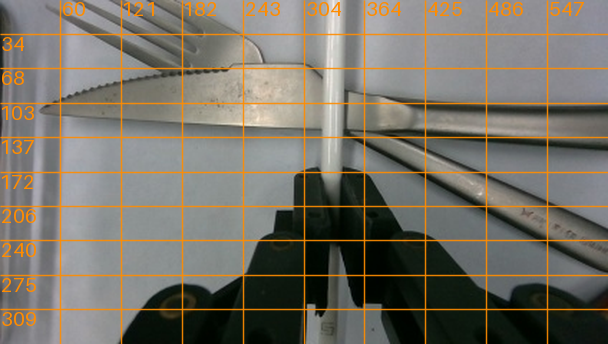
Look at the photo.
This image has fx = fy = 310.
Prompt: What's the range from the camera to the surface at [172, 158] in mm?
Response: 117

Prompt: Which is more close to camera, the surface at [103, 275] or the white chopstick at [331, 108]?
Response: white chopstick at [331, 108]

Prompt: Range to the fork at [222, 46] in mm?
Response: 108

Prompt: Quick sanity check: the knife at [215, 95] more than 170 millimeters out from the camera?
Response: no

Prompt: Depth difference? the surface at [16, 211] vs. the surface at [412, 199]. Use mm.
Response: 21

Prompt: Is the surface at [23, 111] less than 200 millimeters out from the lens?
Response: yes

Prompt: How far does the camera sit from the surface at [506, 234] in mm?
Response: 104

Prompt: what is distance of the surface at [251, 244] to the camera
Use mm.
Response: 117

